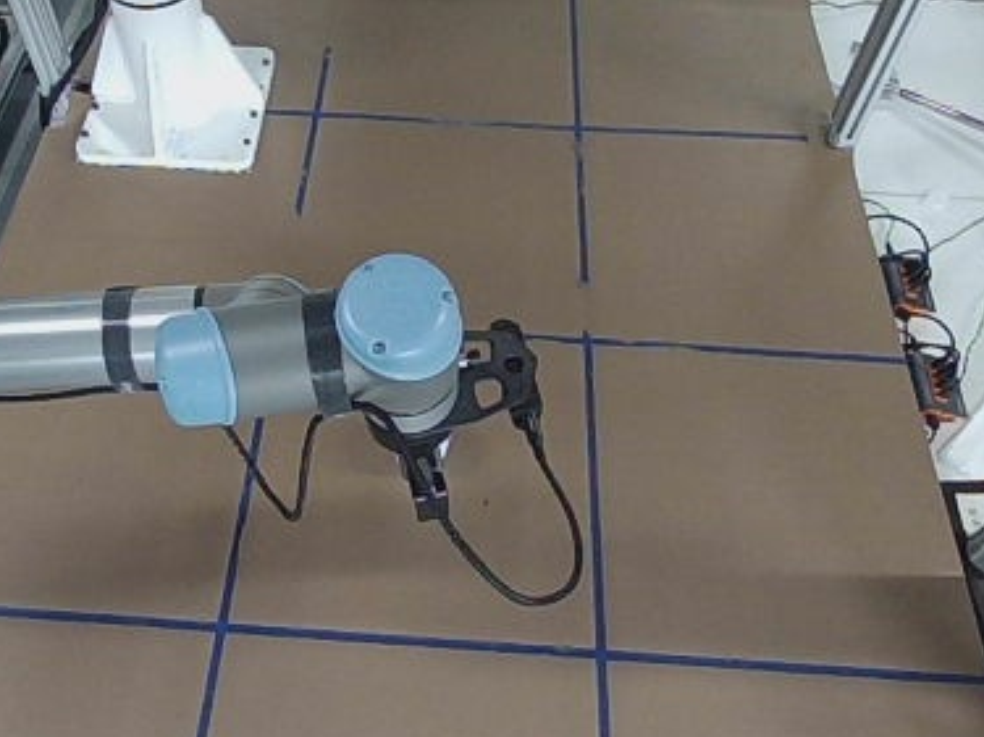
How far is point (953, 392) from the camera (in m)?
1.28
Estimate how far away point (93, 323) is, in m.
0.72
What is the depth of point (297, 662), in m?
1.00
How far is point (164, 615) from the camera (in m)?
1.03
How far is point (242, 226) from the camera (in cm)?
134.9
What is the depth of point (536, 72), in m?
1.55
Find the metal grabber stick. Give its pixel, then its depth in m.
(966, 119), 1.630 m
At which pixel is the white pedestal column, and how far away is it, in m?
(166, 87), 1.371 m
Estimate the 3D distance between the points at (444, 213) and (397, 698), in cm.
67.4
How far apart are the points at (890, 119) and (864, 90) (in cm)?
35.1
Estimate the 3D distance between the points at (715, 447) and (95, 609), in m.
0.73
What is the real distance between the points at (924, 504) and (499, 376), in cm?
66.7
